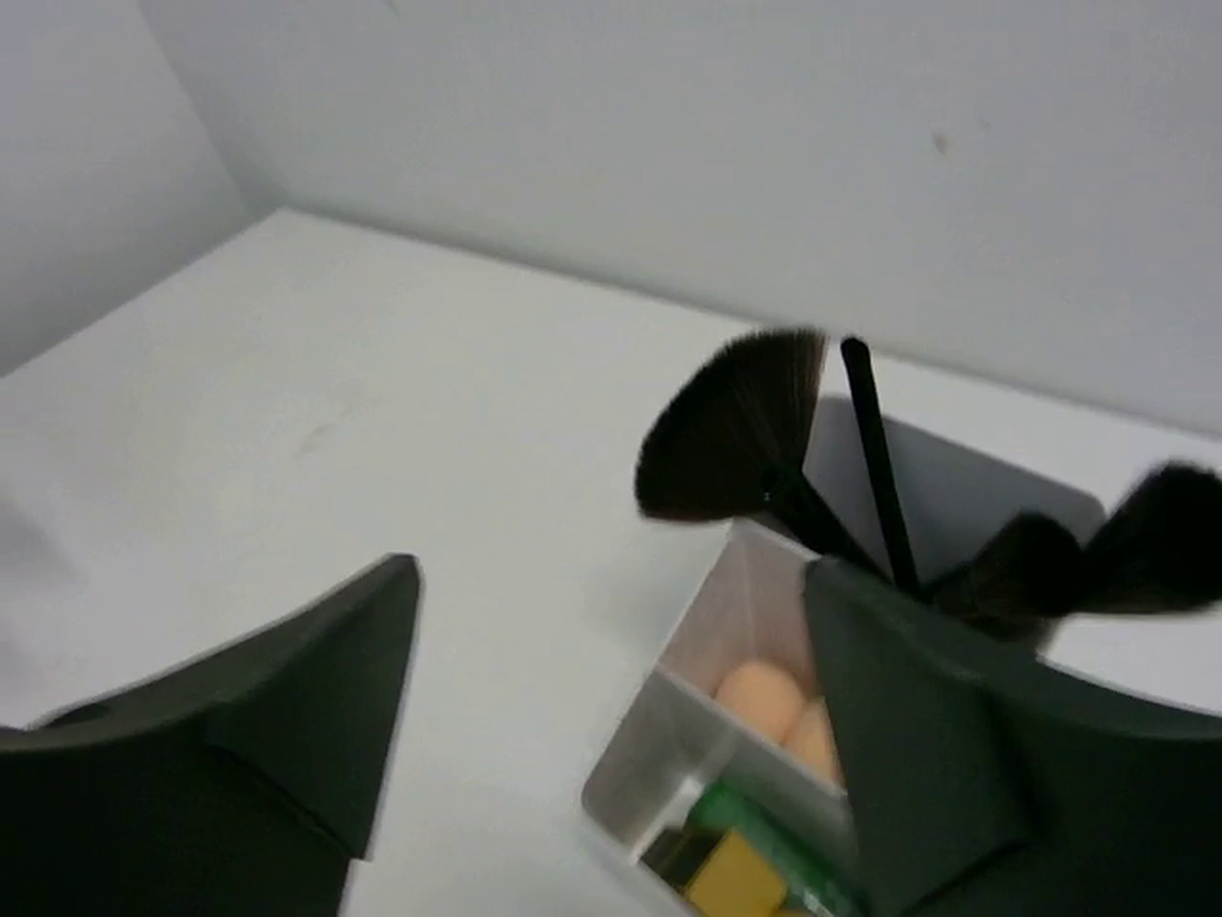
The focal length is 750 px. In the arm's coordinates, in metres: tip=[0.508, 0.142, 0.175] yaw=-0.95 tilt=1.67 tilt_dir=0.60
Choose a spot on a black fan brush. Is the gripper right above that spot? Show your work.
Black fan brush: at (722, 453)
Going straight down, the gripper lands at: (683, 824)
Offset right in the image ≈ 0.026 m
Offset up in the image ≈ 0.078 m
Image right, in the arm's axes = (cos(yaw), sin(yaw)) = (cos(-0.95), sin(-0.95)) = (0.582, -0.813)
Image up, in the arm's axes = (-sin(yaw), cos(yaw)) = (0.813, 0.582)
Move = offset right × image right + offset up × image up = 0.026 × (0.582, -0.813) + 0.078 × (0.813, 0.582) = (0.079, 0.024) m
Target = tip + move = (0.508, 0.142) + (0.079, 0.024) = (0.587, 0.166) m
Length of the move = √(0.079² + 0.024²) = 0.083 m
Lined up (within 0.02 m)? 0.083 ≥ 0.02, so no
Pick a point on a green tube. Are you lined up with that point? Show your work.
Green tube: at (722, 810)
Going straight down, the gripper lands at: (683, 824)
Offset right in the image ≈ 0.012 m
Offset up in the image ≈ 0.011 m
Image right, in the arm's axes = (cos(yaw), sin(yaw)) = (cos(-0.95), sin(-0.95)) = (0.582, -0.813)
Image up, in the arm's axes = (-sin(yaw), cos(yaw)) = (0.813, 0.582)
Move = offset right × image right + offset up × image up = 0.012 × (0.582, -0.813) + 0.011 × (0.813, 0.582) = (0.016, -0.003) m
Target = tip + move = (0.508, 0.142) + (0.016, -0.003) = (0.524, 0.139) m
Length of the move = √(0.016² + (-0.003)²) = 0.016 m
Lined up (within 0.02 m)? 0.016 < 0.02, so yes
